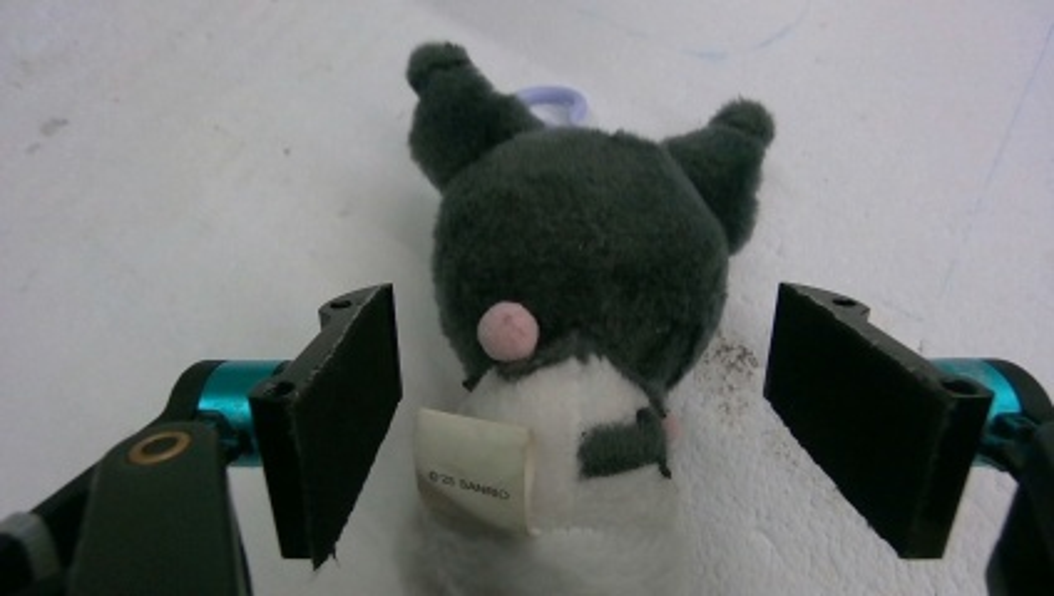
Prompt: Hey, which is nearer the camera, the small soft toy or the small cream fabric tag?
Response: The small cream fabric tag

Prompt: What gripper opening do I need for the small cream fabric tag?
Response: 0.016 meters

